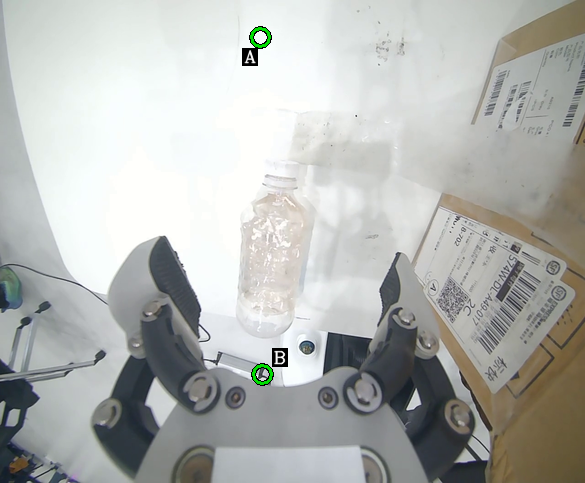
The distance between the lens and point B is 124.0 centimeters.
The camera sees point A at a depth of 17.5 centimeters.
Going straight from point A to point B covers 141.8 centimeters.
